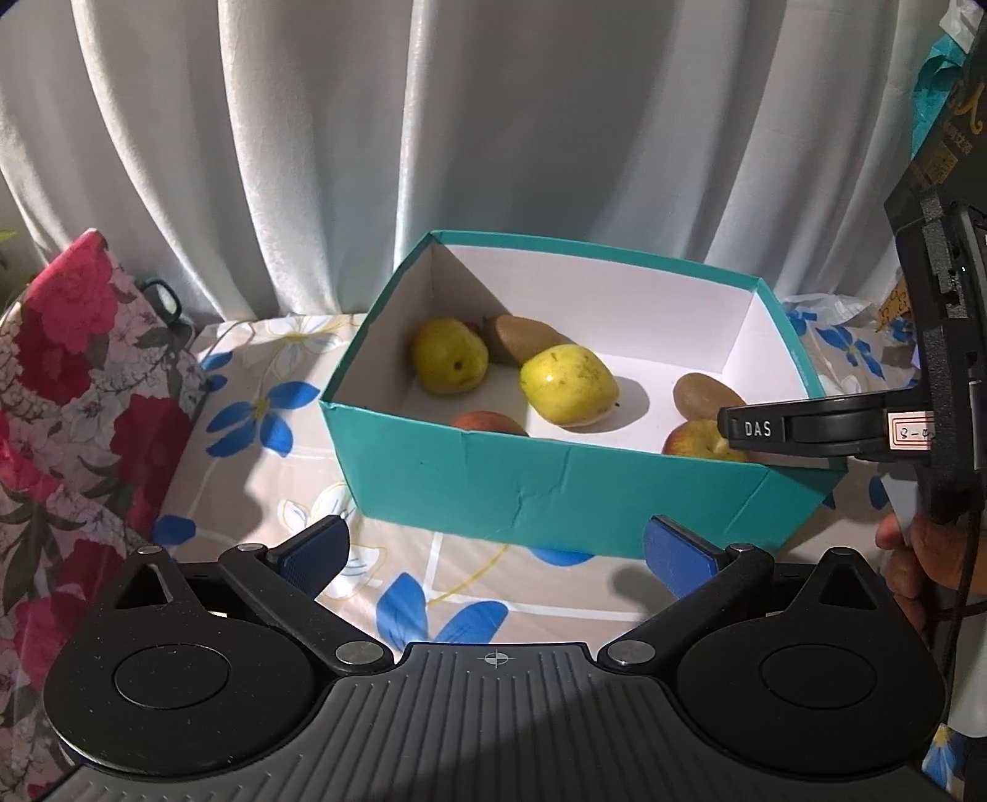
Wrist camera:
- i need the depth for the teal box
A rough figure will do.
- Approximately 15 inches
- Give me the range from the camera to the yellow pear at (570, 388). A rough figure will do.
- Approximately 13 inches
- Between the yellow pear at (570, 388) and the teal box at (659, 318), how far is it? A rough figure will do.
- Approximately 5 inches
